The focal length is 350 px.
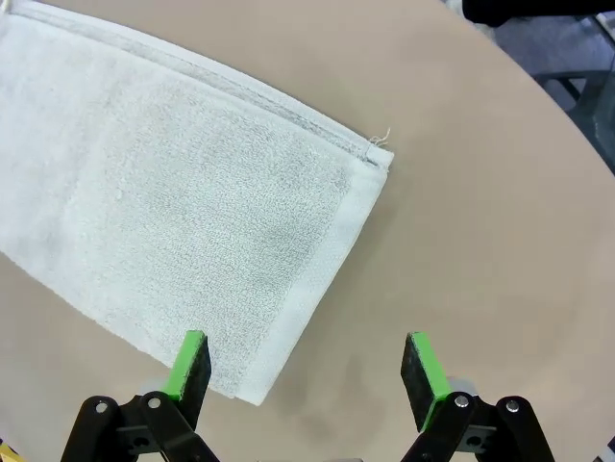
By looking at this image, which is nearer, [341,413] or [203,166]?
[203,166]

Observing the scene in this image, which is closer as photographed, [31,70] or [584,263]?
[31,70]

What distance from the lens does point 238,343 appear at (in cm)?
21.5

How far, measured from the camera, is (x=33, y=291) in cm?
20.8

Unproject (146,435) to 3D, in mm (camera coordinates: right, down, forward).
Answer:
(-47, 57, 82)

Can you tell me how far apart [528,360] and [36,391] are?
1.409 feet

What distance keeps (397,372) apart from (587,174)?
0.203m

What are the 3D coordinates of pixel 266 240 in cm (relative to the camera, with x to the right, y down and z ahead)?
(-2.5, 0.1, 20.2)

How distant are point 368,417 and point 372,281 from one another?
0.351 ft

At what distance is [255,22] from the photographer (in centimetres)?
17.7

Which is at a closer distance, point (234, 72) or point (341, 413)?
point (234, 72)

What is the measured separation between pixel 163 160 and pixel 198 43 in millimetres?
74

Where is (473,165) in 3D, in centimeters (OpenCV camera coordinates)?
(10.1, -4.5, 19.5)

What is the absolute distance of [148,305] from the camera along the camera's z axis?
0.687 feet

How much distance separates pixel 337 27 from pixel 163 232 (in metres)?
0.161

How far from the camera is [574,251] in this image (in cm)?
20.7

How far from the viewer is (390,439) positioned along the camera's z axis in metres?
0.235

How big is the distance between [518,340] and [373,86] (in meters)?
0.205

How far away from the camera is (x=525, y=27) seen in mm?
954

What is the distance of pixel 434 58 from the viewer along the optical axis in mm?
182

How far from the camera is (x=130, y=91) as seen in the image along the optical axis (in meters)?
0.182
